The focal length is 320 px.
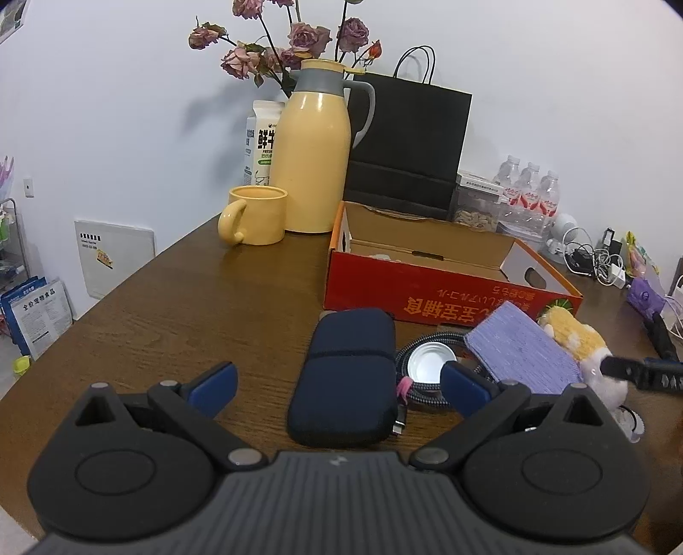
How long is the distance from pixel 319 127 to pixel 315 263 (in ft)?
0.759

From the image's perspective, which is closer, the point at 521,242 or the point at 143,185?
the point at 521,242

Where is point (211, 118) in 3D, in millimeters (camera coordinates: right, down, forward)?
(-342, -446, 720)

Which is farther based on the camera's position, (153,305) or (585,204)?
(585,204)

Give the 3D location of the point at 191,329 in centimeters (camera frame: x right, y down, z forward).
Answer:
(-14.5, 4.4, 28.6)

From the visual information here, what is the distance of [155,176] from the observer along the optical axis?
0.805 m

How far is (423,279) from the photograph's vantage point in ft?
1.055

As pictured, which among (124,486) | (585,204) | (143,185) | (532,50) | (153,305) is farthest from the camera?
(143,185)

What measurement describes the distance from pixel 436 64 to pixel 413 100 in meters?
0.171

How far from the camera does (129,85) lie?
67.4cm

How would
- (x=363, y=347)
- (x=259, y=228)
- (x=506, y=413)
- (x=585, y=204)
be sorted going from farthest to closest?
1. (x=585, y=204)
2. (x=259, y=228)
3. (x=363, y=347)
4. (x=506, y=413)

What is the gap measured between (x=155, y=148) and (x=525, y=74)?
104.2cm

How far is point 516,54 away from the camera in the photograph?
55.1cm

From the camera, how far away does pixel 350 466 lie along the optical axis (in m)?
0.056

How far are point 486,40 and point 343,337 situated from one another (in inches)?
31.40

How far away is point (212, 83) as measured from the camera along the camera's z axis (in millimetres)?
674

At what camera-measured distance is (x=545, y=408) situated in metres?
0.078

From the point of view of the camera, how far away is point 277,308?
342mm

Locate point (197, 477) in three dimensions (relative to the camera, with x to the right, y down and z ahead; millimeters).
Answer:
(-27, 37, 49)

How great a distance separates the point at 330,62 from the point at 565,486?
58.2 cm

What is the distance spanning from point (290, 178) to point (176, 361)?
370 millimetres

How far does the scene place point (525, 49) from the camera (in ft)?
1.769

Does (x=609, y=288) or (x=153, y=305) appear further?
(x=609, y=288)
